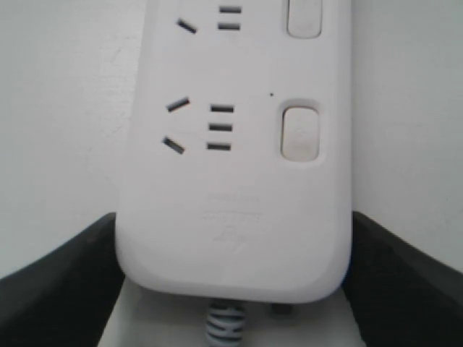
Going from the bottom of the image toward the top, which do you get to later: the switch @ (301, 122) or the power strip? the switch
Suppose the picture is shown in a mirror. Does the switch then appear on the right? no
Which side edge of the frame is the switch farthest from: right or left? left
